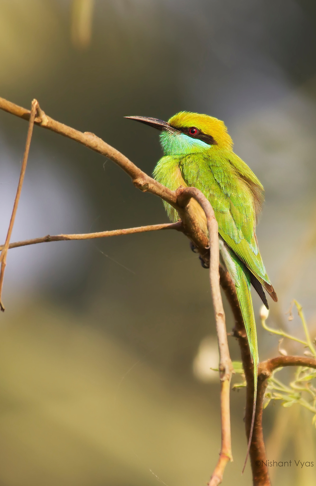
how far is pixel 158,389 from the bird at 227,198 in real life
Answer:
Around 145 millimeters, point to point.
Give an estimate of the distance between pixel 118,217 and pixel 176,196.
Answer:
roughly 169 millimeters
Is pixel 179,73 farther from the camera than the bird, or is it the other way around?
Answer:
Pixel 179,73 is the more distant one.
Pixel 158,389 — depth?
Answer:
It's roughly 396 millimeters from the lens.
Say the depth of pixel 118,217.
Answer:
That's 399 millimeters.
